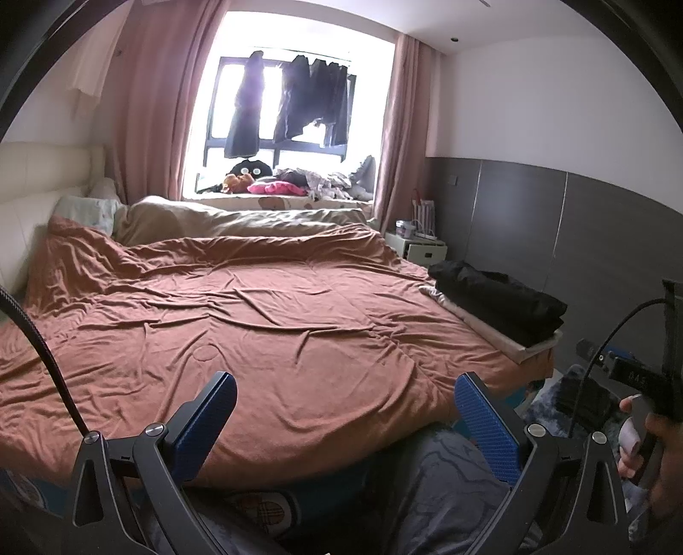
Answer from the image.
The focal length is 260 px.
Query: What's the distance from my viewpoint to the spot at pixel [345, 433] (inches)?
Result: 12.8 in
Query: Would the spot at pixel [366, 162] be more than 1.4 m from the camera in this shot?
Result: yes
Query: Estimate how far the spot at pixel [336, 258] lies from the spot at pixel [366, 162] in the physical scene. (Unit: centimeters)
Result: 155.0 cm
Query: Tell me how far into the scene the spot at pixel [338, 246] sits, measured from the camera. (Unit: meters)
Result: 1.124 m
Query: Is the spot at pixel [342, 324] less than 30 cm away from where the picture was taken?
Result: no
